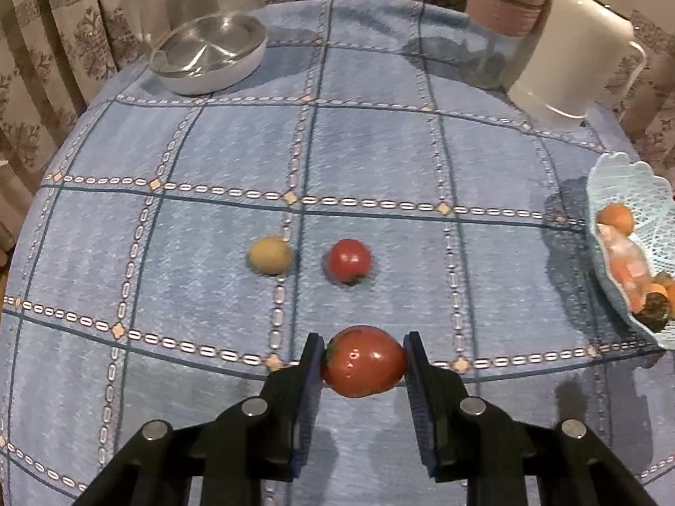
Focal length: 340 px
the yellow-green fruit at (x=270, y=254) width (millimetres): 28
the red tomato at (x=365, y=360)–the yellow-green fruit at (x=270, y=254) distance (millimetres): 138
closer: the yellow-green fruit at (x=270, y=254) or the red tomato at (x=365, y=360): red tomato
